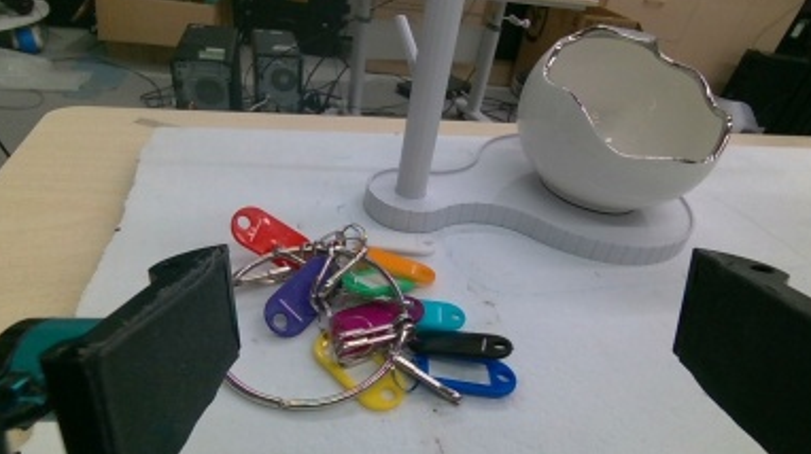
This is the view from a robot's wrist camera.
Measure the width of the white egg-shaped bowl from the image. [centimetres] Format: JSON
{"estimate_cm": 12.6}
